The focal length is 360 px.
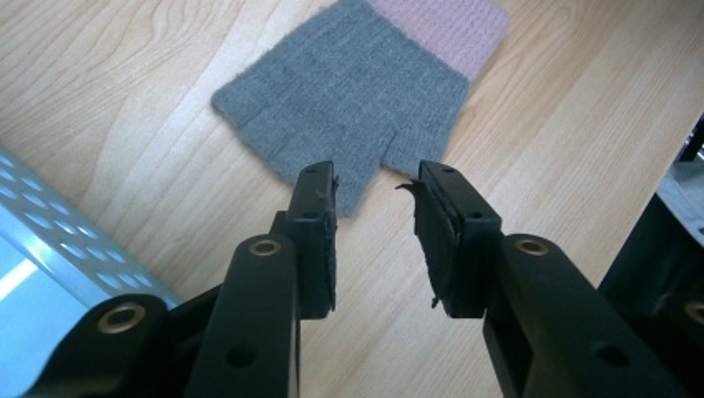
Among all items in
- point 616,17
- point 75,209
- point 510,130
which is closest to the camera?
point 75,209

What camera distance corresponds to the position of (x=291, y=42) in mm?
195

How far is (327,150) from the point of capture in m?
0.192

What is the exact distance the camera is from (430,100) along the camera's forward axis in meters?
0.208

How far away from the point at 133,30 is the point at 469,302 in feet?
0.680

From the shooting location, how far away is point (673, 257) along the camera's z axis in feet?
0.743

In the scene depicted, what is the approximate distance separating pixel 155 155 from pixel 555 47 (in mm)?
248

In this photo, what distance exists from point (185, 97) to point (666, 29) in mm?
320

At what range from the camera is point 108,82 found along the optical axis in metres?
0.179

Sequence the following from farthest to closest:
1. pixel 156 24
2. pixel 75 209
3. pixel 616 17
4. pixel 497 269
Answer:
pixel 616 17 → pixel 156 24 → pixel 75 209 → pixel 497 269

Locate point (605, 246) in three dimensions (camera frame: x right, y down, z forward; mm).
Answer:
(150, 28, 212)

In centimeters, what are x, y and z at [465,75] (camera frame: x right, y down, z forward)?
(6.8, -7.5, 21.6)

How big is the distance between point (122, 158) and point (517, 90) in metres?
0.223

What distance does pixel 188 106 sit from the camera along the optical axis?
184mm

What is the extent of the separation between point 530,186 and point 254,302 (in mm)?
193

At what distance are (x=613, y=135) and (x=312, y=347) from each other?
8.79 inches

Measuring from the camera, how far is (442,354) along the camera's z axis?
18.4 centimetres

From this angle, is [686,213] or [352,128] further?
[686,213]

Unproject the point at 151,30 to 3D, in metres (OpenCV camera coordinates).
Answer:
(-0.105, -0.089, 0.188)

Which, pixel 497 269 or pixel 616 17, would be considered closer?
pixel 497 269

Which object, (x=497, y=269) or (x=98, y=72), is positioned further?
(x=98, y=72)

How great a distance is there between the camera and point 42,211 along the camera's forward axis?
0.126 meters

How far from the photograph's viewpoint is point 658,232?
0.226 meters
